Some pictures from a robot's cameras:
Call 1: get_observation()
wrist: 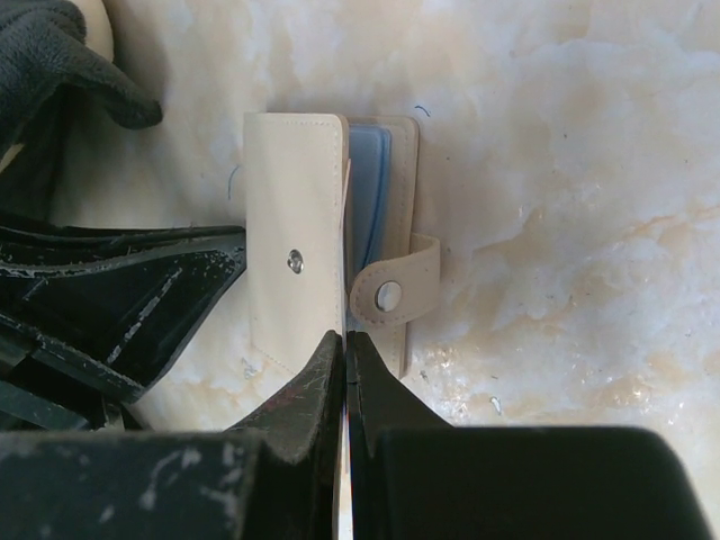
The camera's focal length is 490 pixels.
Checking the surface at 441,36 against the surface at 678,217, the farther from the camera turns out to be the surface at 441,36.
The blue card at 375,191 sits 18 centimeters from the camera.
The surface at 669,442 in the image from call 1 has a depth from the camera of 15 centimeters.
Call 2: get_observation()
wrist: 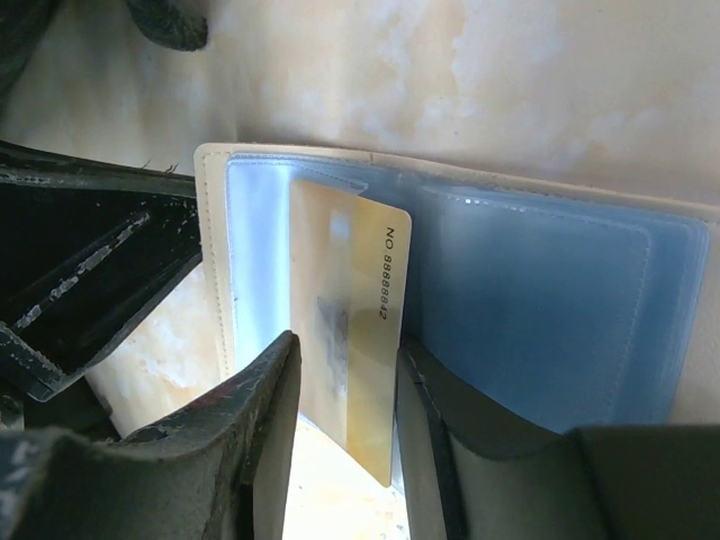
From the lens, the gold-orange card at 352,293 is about 13 centimeters away.
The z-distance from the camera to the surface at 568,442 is 4 centimeters.
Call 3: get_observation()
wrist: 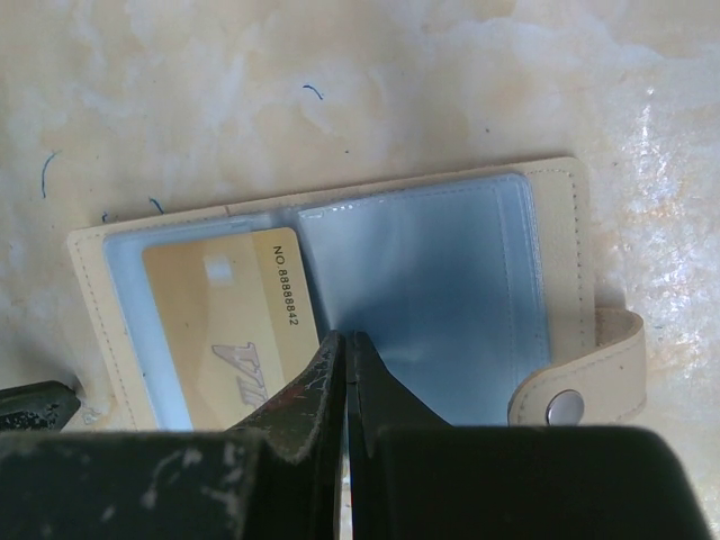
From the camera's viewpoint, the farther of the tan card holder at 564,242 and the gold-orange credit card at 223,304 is the gold-orange credit card.
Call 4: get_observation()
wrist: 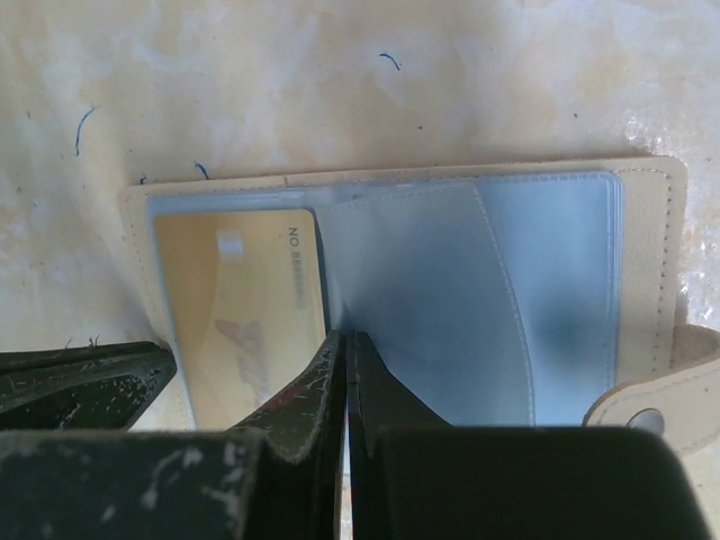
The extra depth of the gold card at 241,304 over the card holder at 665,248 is 3 centimeters.
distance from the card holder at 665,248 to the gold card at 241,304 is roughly 12 centimeters
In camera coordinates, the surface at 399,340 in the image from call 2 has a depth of 13 centimeters.
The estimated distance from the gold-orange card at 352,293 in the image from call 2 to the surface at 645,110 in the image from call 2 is 8 centimeters.
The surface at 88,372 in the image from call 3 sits 20 centimeters from the camera.
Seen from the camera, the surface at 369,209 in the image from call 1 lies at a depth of 18 centimeters.
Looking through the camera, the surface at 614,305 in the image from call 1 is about 15 centimeters away.
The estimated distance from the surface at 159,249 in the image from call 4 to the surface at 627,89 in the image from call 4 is 14 centimeters.
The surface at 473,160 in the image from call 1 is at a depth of 16 centimeters.
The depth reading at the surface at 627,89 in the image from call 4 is 12 centimeters.
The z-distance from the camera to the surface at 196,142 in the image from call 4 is 15 centimeters.
